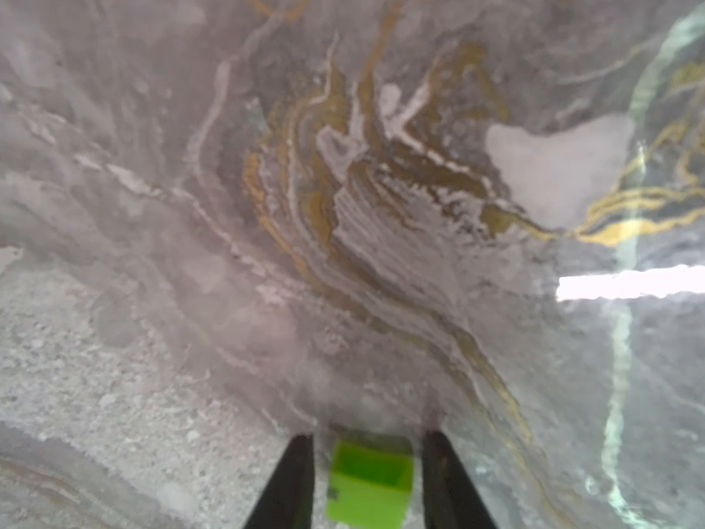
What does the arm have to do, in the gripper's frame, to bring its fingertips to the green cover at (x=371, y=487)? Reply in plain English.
0.0 cm to the right, 0.5 cm down and 0.4 cm back, gripper frame.
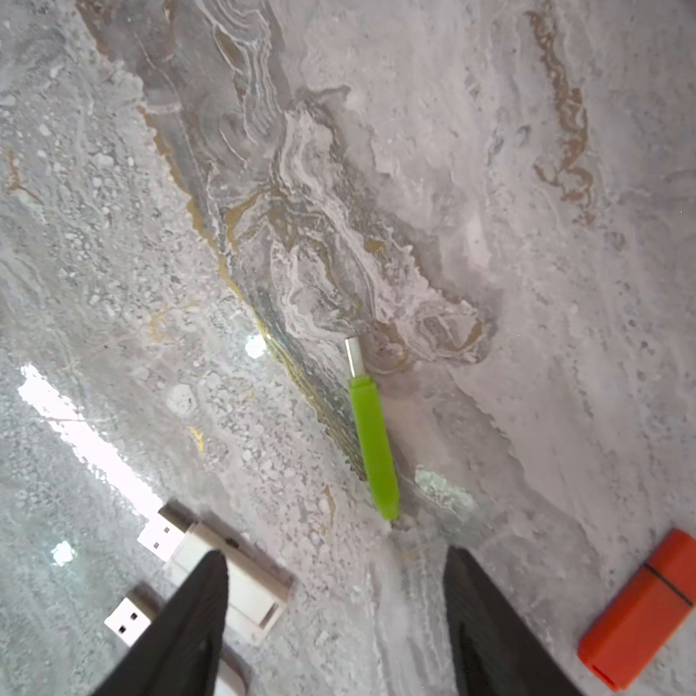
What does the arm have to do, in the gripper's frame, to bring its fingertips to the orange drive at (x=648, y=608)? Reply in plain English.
10.7 cm to the right, 4.8 cm down and 2.4 cm forward, gripper frame.
